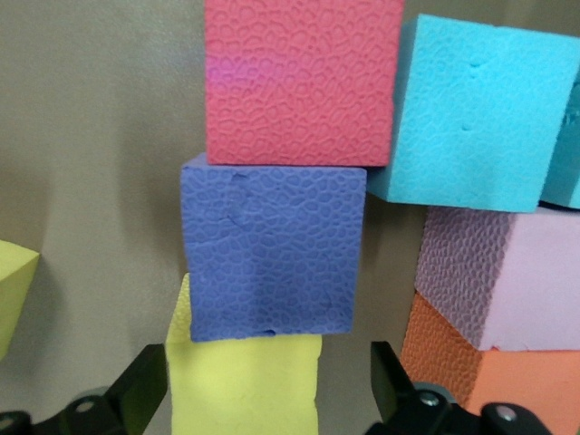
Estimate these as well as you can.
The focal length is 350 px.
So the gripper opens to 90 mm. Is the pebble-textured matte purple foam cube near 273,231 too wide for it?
Nope.
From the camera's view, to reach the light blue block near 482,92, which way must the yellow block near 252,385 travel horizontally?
right
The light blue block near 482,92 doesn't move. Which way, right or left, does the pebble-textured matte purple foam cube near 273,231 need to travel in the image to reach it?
right
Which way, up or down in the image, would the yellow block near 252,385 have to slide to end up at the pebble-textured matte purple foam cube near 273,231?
up
